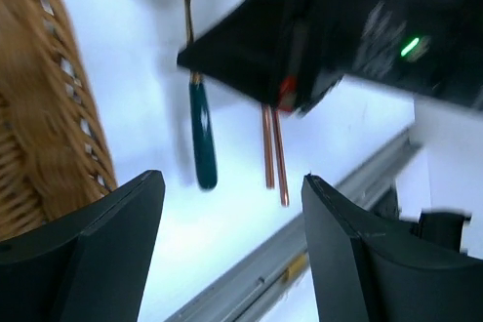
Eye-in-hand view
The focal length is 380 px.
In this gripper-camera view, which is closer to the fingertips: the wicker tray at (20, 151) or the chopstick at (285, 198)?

wicker tray

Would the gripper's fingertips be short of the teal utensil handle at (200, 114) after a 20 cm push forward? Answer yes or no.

no

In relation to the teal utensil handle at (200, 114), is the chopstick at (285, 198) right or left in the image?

right

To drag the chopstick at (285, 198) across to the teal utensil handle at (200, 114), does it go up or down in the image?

up

